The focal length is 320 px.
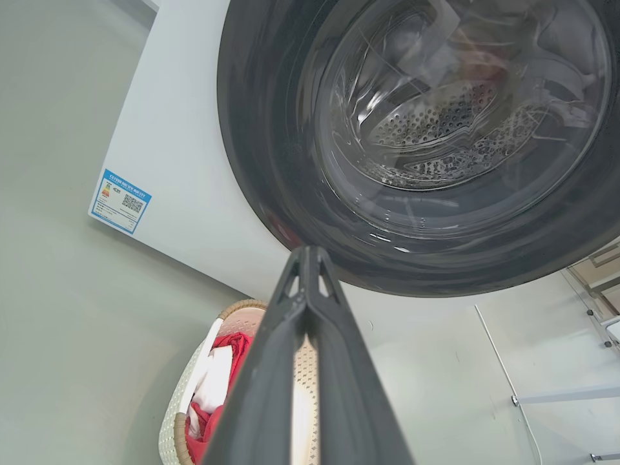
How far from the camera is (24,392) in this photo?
1.126 ft

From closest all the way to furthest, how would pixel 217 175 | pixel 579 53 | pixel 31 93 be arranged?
pixel 579 53 < pixel 217 175 < pixel 31 93

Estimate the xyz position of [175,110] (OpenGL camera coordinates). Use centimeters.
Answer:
(-15.1, 13.7, -35.6)

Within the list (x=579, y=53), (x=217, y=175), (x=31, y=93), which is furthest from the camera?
(x=31, y=93)

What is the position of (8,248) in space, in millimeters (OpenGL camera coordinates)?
(-419, -21, -415)

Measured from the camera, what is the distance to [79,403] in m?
0.37

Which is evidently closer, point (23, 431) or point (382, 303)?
point (23, 431)

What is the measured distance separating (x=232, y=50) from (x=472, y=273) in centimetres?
40.5

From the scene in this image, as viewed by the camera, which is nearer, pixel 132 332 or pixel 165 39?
pixel 165 39

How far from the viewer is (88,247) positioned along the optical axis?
489 millimetres

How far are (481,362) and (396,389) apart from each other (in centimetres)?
57.8

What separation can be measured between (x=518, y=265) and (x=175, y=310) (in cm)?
53.0

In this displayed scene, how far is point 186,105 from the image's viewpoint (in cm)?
35.0

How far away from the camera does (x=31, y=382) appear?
13.90 inches

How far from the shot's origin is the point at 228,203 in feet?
1.43

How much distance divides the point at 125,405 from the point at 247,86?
1.411 feet

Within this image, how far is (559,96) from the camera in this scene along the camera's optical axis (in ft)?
1.08

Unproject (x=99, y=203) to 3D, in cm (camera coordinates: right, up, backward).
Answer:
(-31.9, 4.5, -46.7)

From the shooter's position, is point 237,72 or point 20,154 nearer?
point 237,72

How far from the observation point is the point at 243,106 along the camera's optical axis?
32.7 centimetres

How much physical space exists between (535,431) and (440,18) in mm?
1428

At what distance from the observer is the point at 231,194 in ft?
1.39

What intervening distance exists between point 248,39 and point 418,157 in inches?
9.46
